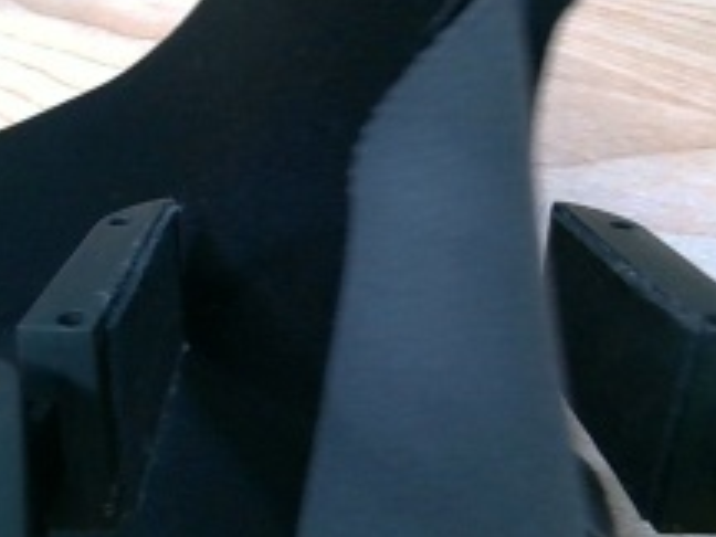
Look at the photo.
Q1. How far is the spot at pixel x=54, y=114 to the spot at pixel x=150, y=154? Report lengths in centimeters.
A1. roughly 3.7 cm

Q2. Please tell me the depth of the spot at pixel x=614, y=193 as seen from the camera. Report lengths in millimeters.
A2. roughly 138 mm

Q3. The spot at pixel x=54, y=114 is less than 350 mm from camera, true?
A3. yes

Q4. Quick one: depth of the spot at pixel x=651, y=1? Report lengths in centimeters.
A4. roughly 15.9 cm

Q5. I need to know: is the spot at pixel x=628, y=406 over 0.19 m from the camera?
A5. no

